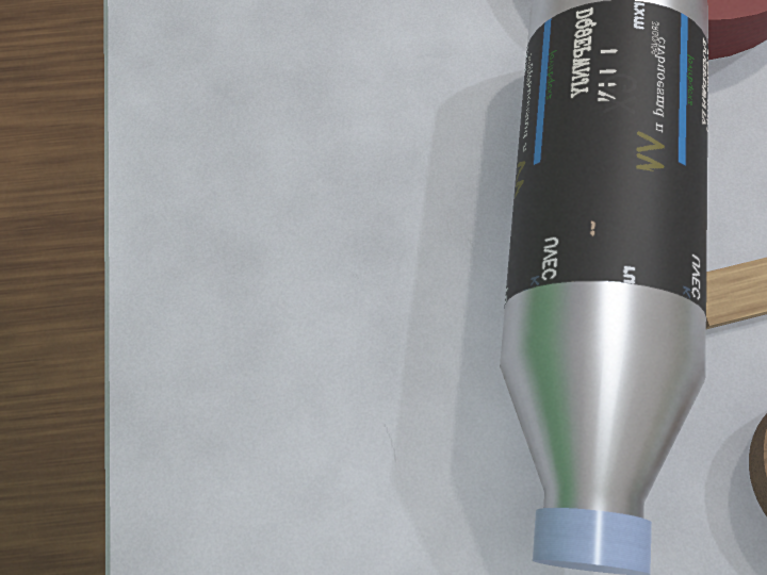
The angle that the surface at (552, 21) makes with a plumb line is 35 deg.
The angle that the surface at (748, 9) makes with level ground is 1 deg.
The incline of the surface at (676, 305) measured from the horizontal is 30 deg.
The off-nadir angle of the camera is 19 deg.
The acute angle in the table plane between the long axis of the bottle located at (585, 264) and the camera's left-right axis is 83 deg.
